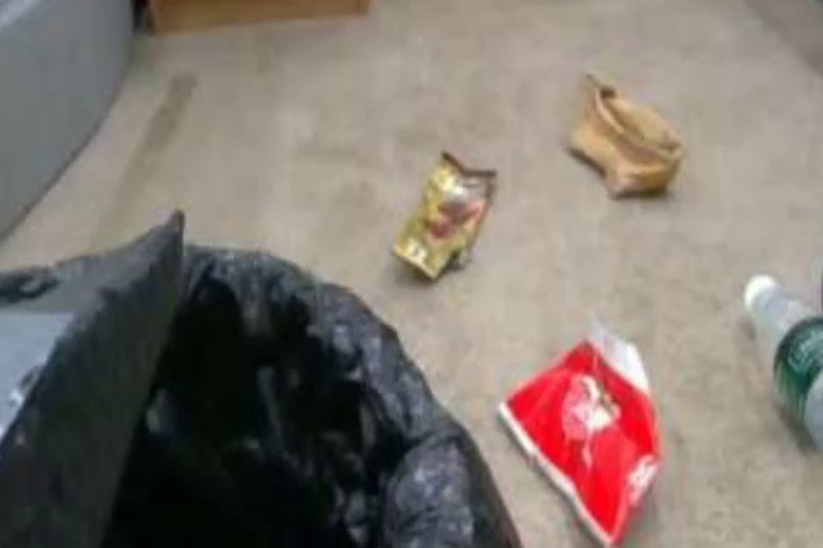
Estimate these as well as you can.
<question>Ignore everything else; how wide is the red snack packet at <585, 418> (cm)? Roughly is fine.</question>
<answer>9 cm</answer>
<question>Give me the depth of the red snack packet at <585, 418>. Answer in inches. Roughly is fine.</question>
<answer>26 in</answer>
